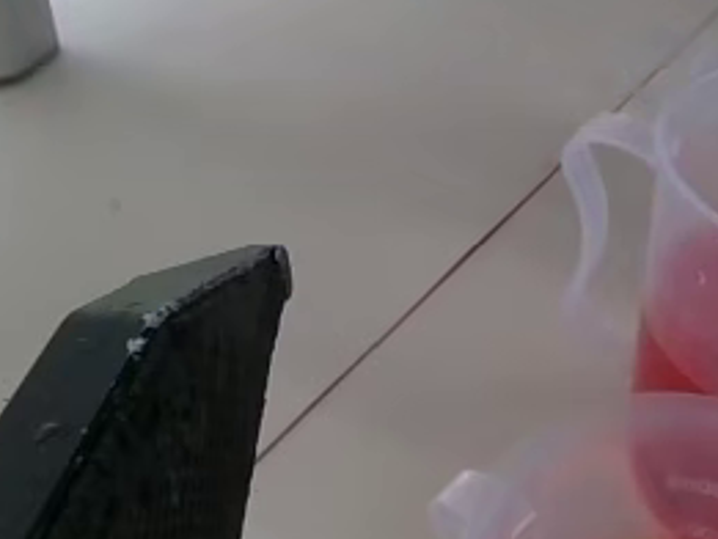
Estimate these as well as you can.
the surface at (70,67) to the surface at (378,127) dist - 0.137 meters.
the surface at (672,422) to the surface at (661,380) dist - 0.050 meters.
the surface at (70,405) to the surface at (105,466) dist - 0.005 meters.
nearer item, the surface at (105,466) vs the surface at (452,207) - The surface at (105,466).
estimated depth of the surface at (378,127) - 0.426 meters.
farthest of the surface at (661,380) and the surface at (70,67) - The surface at (70,67).
more distant of the surface at (672,422) / the surface at (70,405) - The surface at (672,422).
